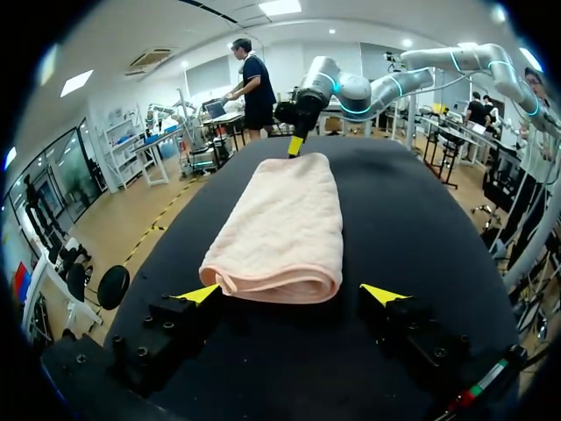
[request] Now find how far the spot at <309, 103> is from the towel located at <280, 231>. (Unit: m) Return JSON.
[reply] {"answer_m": 0.34}
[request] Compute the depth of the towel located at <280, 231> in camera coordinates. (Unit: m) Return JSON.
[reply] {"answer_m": 0.24}
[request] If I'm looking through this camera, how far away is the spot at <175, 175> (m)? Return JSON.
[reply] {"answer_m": 2.40}
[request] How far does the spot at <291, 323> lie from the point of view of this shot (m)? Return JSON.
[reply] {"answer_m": 0.19}
